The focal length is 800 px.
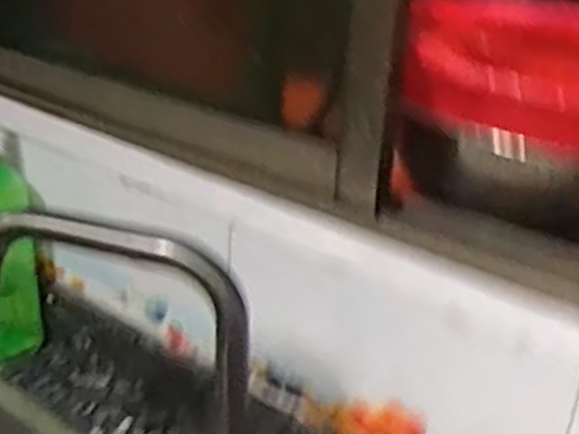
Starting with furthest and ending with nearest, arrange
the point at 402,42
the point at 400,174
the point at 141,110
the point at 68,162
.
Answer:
the point at 141,110
the point at 68,162
the point at 400,174
the point at 402,42

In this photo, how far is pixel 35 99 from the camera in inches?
35.85

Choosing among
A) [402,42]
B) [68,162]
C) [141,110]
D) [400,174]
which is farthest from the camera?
[141,110]

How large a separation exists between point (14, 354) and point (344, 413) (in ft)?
1.276

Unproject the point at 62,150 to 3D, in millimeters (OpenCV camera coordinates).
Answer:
(-223, -66, 782)

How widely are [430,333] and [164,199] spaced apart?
0.255m

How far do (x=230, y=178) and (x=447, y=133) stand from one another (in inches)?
8.45

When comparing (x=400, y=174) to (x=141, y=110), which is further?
(x=141, y=110)

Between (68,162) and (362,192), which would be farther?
(68,162)

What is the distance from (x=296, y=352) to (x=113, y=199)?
209mm

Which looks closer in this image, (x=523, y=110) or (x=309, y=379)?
(x=523, y=110)

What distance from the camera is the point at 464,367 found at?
0.569 m

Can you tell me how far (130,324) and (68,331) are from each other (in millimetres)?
81

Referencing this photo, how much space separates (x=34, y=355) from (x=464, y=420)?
0.470m

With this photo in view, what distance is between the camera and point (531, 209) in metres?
0.638

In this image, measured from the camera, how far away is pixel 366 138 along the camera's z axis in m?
0.647

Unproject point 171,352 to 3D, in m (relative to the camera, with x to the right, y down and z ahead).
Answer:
(-0.112, 0.129, 0.757)

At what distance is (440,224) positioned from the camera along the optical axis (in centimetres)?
65.4

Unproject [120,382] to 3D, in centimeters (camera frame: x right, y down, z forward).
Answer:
(-17.5, 17.1, 82.4)

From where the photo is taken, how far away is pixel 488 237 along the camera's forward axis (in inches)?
25.05

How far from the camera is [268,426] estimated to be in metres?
0.709

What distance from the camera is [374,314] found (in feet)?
1.996

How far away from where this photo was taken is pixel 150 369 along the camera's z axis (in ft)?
2.683
